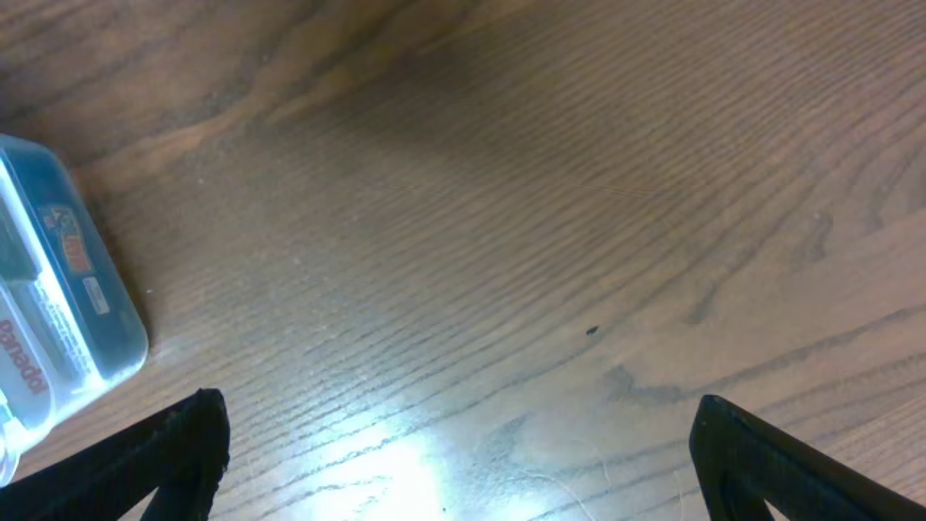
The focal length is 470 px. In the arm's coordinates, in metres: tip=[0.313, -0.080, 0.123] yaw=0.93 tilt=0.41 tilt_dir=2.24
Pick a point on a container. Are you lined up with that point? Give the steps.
Container: pixel (73, 330)
Where the gripper would land: (430, 321)
Error right in the image ≈ -0.141 m
Error up in the image ≈ 0.003 m
Image right, in the arm's axes = (cos(yaw), sin(yaw)) = (cos(0.93), sin(0.93)) = (0.598, 0.802)
Image up, in the arm's axes = (-sin(yaw), cos(yaw)) = (-0.802, 0.598)
Move = error right × image right + error up × image up = -0.141 × (0.598, 0.802) + 0.003 × (-0.802, 0.598) = (-0.087, -0.111) m
Target = tip + move = (0.313, -0.080) + (-0.087, -0.111) = (0.226, -0.191) m
Length of the move = √((-0.087)² + (-0.111)²) = 0.141 m
Lined up (within 0.02 m)? 0.141 ≥ 0.02, so no
